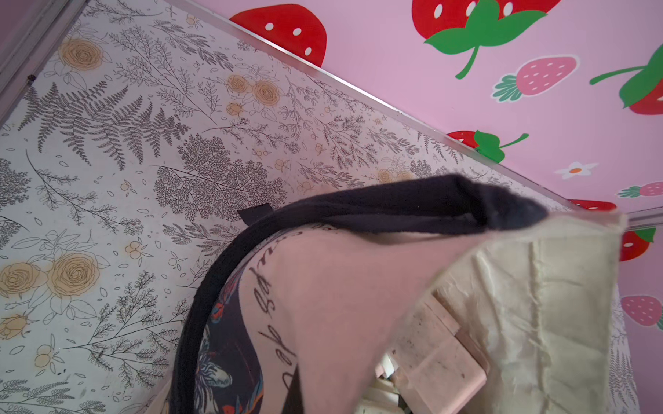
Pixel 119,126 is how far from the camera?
10.8 in.

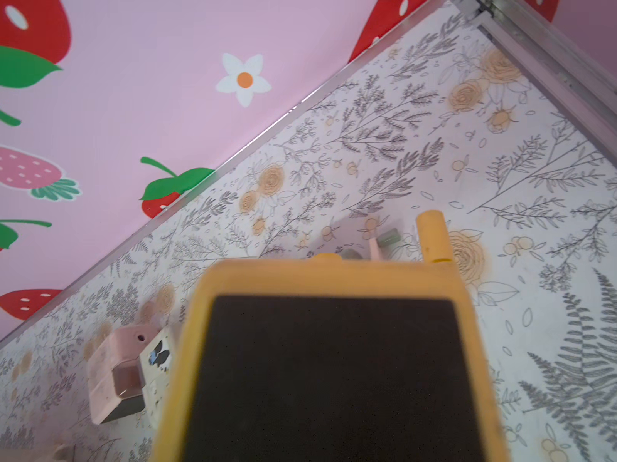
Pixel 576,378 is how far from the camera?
6.2 in.

